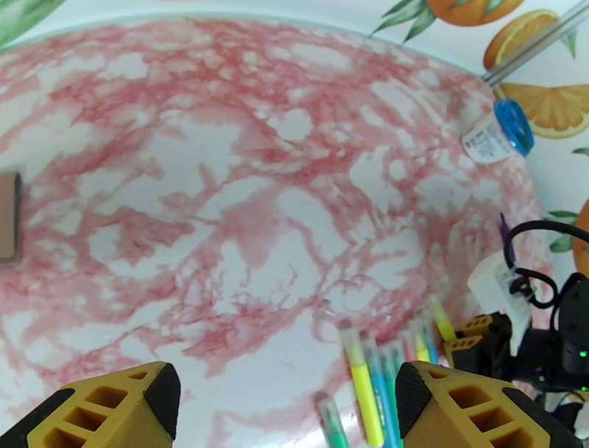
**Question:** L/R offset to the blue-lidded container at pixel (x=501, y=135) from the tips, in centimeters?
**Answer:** right by 30.9 centimeters

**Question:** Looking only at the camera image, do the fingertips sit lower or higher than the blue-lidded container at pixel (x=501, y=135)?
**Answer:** lower

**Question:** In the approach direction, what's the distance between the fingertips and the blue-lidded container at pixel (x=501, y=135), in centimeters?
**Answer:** 31.6 centimeters

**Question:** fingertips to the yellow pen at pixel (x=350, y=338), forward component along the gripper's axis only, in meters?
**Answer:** 0.131 meters

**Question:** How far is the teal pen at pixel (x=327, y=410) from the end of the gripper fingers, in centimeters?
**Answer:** 18.4 centimeters

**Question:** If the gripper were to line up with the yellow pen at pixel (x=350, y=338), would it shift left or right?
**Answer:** right

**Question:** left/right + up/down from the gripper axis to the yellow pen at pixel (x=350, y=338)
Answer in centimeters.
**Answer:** right by 5.5 centimeters and down by 12.6 centimeters

